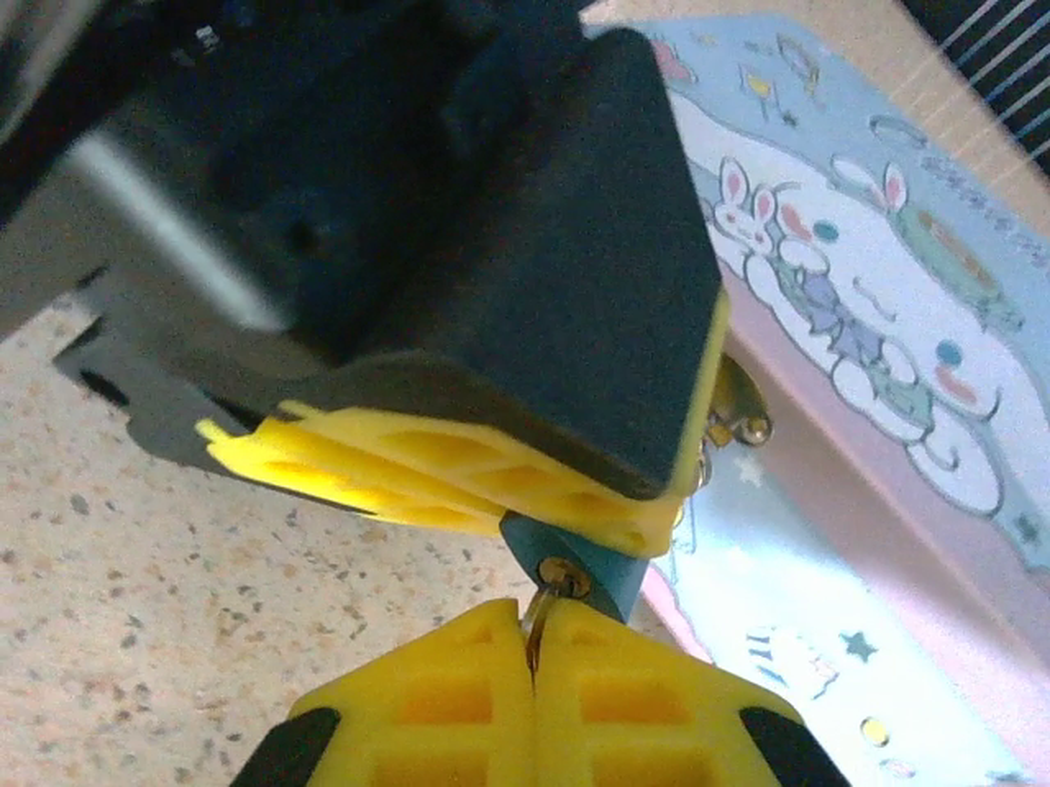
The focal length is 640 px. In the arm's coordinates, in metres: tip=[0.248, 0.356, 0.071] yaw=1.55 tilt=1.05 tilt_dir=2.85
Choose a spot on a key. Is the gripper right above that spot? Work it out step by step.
Key: pixel (540, 612)
Where the gripper would land: (422, 684)
Offset right in the image ≈ -0.004 m
Offset up in the image ≈ 0.001 m
Image right, in the arm's axes = (cos(yaw), sin(yaw)) = (cos(1.55), sin(1.55)) = (0.021, 1.000)
Image up, in the arm's axes = (-sin(yaw), cos(yaw)) = (-1.000, 0.021)
Move = offset right · image right + offset up · image up = -0.004 · (0.021, 1.000) + 0.001 · (-1.000, 0.021) = (-0.001, -0.004) m
Target = tip + move = (0.248, 0.356) + (-0.001, -0.004) = (0.247, 0.352) m
Length of the move = √((-0.001)² + (-0.004)²) = 0.004 m
Lined up (within 0.02 m)? 0.004 < 0.02, so yes
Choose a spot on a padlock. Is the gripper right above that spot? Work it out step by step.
Padlock: pixel (584, 564)
Where the gripper would land: (422, 684)
Offset right in the image ≈ 0.002 m
Offset up in the image ≈ 0.008 m
Image right, in the arm's axes = (cos(yaw), sin(yaw)) = (cos(1.55), sin(1.55)) = (0.021, 1.000)
Image up, in the arm's axes = (-sin(yaw), cos(yaw)) = (-1.000, 0.021)
Move = offset right · image right + offset up · image up = 0.002 · (0.021, 1.000) + 0.008 · (-1.000, 0.021) = (-0.008, 0.002) m
Target = tip + move = (0.248, 0.356) + (-0.008, 0.002) = (0.240, 0.358) m
Length of the move = √((-0.008)² + 0.002²) = 0.008 m
Lined up (within 0.02 m)? 0.008 < 0.02, so yes
